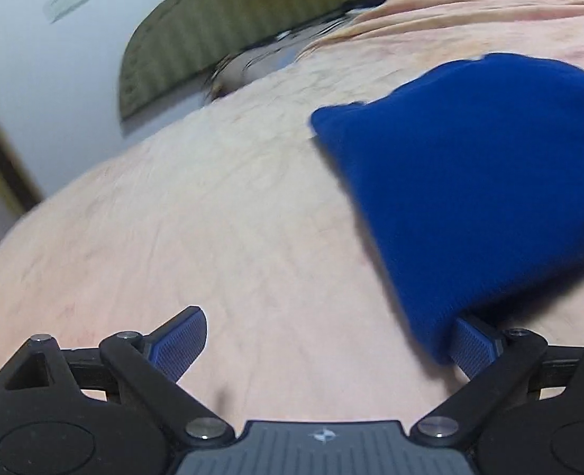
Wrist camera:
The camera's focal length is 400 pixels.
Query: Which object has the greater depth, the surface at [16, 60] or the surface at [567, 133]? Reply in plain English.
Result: the surface at [16, 60]
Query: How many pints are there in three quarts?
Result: There are six pints in three quarts.
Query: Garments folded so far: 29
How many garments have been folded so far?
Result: So far, 29 garments have been folded.
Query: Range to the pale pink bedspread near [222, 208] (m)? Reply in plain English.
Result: 0.345 m, roughly.
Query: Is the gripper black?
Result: Yes, the gripper is mostly black.
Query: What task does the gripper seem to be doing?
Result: It seems to be gripping a piece of cloth, perhaps to fold or move it.
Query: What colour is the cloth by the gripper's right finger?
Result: Dark blue
